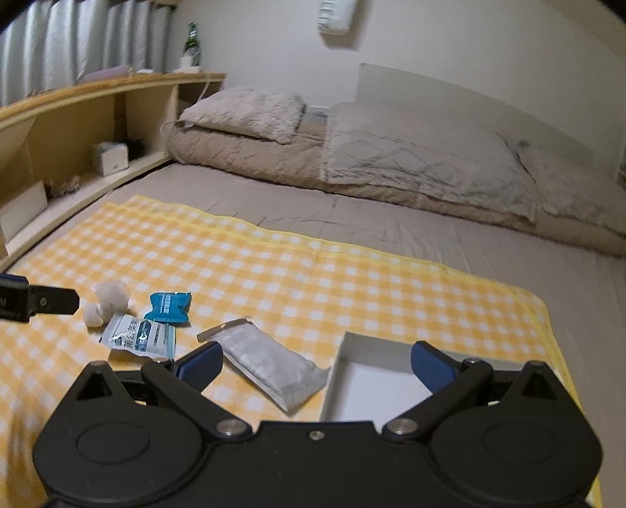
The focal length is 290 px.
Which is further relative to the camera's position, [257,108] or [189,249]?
[257,108]

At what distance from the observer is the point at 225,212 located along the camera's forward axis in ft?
2.038

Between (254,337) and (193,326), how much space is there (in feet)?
0.315

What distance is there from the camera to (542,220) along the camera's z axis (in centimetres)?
73.1

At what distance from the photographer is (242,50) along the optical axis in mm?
917

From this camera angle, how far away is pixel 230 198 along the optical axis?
0.683m

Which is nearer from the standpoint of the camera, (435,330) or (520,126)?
(435,330)

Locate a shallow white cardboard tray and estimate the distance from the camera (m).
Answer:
[376, 387], 0.315 m

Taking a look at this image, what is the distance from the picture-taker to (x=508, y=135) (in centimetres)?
92.8

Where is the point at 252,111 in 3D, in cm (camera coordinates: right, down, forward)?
(-20.6, -49.3, 78.2)

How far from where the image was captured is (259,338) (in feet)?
1.113

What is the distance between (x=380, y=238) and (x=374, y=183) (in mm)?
239

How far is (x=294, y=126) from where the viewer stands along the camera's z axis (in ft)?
2.767

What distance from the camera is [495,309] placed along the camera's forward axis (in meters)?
0.454

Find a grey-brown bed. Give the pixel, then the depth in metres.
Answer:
[489,250], 0.639 metres

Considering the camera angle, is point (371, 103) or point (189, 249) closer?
point (189, 249)

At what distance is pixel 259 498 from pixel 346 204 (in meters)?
0.753

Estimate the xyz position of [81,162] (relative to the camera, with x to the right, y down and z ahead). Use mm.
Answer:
(-775, -356, 657)

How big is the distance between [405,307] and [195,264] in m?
0.353
